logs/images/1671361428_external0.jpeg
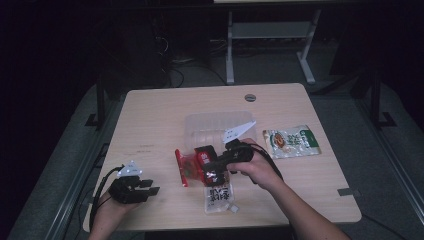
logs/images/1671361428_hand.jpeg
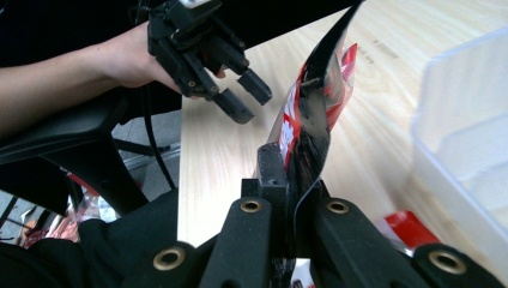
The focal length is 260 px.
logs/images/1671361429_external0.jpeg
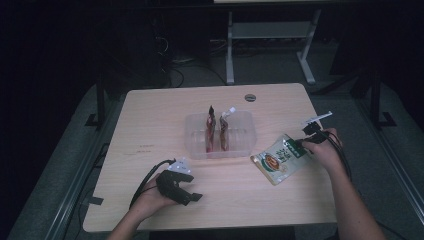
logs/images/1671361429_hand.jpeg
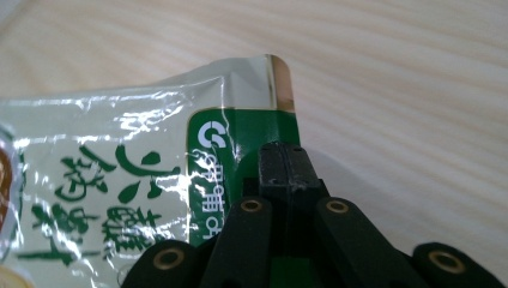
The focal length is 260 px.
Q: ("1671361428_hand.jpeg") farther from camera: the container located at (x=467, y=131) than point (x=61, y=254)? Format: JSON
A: {"answer": false}
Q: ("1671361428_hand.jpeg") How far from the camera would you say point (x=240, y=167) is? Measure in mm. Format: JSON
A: {"answer_mm": 281}
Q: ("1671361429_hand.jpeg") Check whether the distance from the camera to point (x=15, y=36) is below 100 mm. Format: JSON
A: {"answer": false}
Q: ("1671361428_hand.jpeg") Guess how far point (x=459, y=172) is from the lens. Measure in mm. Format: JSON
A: {"answer_mm": 201}
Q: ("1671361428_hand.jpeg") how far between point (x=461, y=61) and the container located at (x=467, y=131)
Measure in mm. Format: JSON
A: {"answer_mm": 78}
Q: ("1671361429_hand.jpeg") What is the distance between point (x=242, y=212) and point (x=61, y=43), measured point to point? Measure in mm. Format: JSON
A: {"answer_mm": 149}
